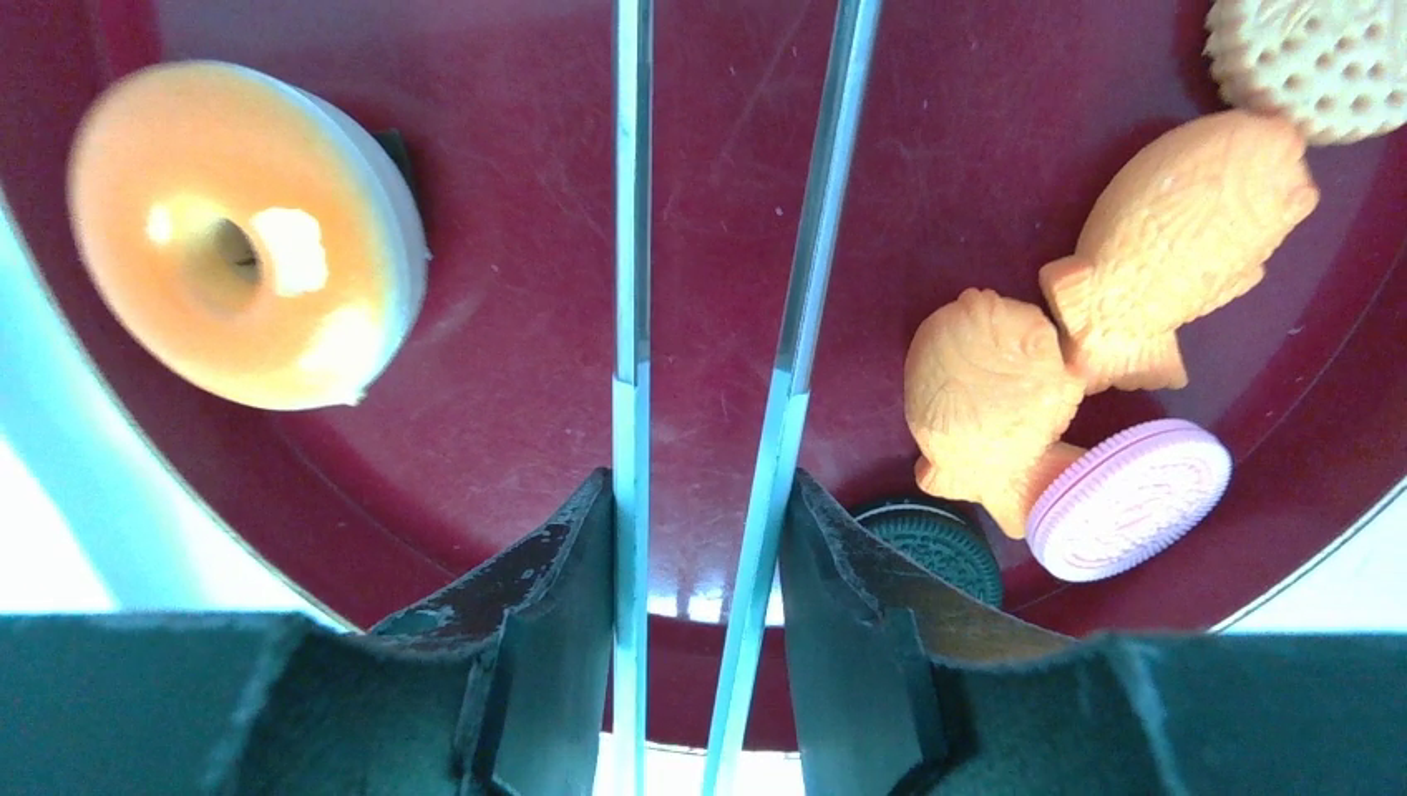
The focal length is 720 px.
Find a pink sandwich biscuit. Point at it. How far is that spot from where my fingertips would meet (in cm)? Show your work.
Where the fingertips would meet: at (701, 479), depth ≈ 14.9 cm
Pink sandwich biscuit: at (1129, 498), depth ≈ 15.3 cm
Forward = object depth − fingertip depth = 15.3 − 14.9 = 0.4 cm
Right of the fingertips ≈ 9.2 cm
Down from the fingertips ≈ 0.5 cm
Straight-line distance = √(forward² + right² + down²) = √(0.4² + 9.2² + 0.5²) = 9.2 cm
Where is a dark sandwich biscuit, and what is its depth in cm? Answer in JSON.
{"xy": [929, 539], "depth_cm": 16.8}
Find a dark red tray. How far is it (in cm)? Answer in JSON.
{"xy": [498, 382], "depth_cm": 17.7}
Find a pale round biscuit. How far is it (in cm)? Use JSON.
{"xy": [1311, 58], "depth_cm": 12.9}
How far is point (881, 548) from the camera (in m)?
0.100
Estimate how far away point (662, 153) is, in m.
0.155
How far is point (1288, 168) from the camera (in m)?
0.130
